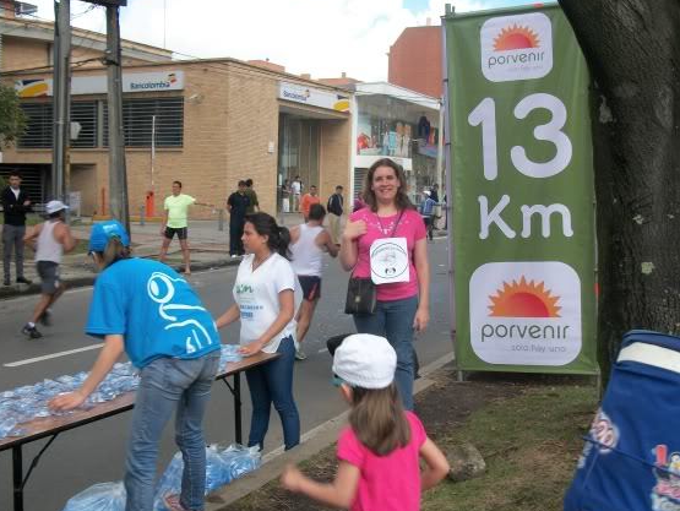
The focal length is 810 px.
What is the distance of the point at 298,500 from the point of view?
4.48 m

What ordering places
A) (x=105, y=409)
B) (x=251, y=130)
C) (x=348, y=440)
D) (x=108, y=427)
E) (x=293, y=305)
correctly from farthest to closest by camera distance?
(x=251, y=130) > (x=108, y=427) > (x=293, y=305) > (x=105, y=409) > (x=348, y=440)

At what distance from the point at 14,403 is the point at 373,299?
2.15 meters

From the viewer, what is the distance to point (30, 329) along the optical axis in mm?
9843

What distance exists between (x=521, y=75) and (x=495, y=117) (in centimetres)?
39

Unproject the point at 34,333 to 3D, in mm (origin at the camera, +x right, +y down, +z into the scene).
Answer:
(-3709, 953, 9843)

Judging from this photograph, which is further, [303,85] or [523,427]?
[303,85]

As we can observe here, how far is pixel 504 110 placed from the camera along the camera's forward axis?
6.70 metres

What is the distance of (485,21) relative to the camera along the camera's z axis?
6729 mm

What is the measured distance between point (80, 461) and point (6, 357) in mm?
3661

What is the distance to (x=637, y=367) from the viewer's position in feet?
9.75

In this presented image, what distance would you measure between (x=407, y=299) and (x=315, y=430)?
1.53m

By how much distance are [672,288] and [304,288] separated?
4.99 m

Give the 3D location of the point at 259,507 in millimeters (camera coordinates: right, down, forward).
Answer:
(-430, 1341, 4298)

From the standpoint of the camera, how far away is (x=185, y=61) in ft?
103

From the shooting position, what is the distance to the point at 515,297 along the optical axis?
6.89 meters

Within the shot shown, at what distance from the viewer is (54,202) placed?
10.00 m

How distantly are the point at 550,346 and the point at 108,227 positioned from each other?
171 inches

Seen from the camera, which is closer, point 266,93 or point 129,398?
point 129,398

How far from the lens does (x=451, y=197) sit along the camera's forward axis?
22.6ft

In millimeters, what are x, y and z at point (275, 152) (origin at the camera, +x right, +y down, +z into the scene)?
(-2714, -4306, 33750)

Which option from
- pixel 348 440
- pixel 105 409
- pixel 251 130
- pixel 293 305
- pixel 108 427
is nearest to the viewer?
pixel 348 440

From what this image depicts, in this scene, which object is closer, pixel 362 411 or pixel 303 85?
pixel 362 411
